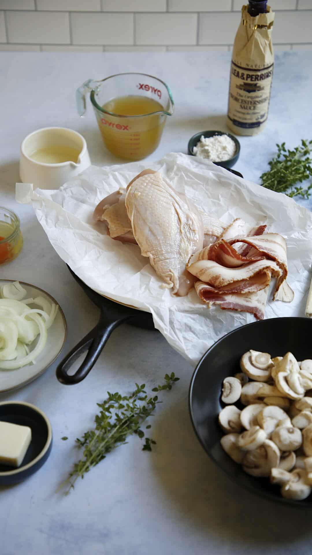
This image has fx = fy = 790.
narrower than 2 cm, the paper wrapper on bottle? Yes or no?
No.
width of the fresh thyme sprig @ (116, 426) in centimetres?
7.7
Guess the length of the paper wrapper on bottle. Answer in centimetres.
18.6
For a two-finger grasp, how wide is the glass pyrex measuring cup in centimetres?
12.3
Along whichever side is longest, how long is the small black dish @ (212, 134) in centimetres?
7.6
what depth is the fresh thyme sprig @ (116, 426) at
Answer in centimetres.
85.5
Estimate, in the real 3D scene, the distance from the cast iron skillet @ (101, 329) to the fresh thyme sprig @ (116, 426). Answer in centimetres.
11.3
